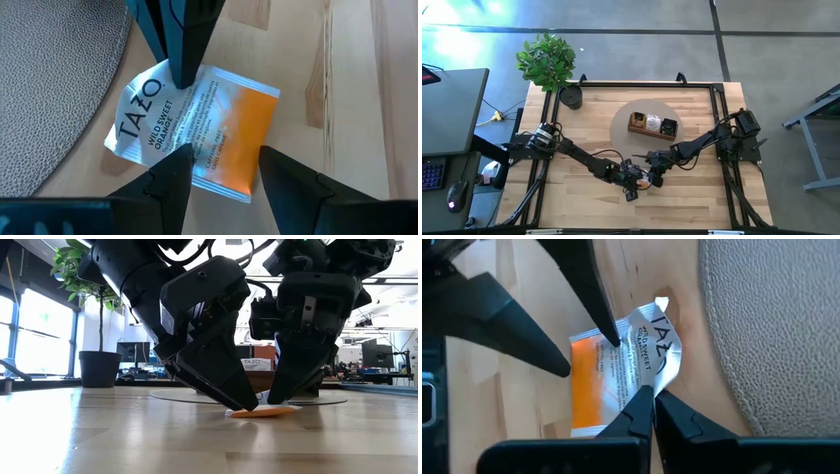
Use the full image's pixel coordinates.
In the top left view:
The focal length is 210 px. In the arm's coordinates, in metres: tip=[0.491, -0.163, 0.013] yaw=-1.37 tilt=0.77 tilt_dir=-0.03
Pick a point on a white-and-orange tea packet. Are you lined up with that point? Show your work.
White-and-orange tea packet: pixel (196, 134)
Going straight down, the gripper lands at: (229, 156)
Offset right in the image: about -0.018 m
Offset up in the image: about 0.010 m
Image right, in the arm's axes = (cos(yaw), sin(yaw)) = (cos(-1.37), sin(-1.37)) = (0.199, -0.980)
Image up, in the arm's axes = (-sin(yaw), cos(yaw)) = (0.980, 0.199)
Move = offset right * image right + offset up * image up = -0.018 * (0.199, -0.980) + 0.010 * (0.980, 0.199) = (0.006, 0.020) m
Target = tip + move = (0.491, -0.163) + (0.006, 0.020) = (0.497, -0.143) m
Length of the move = sqrt(0.006^2 + 0.020^2) = 0.021 m
Lined up (within 0.02 m)? 0.021 >= 0.02, so no
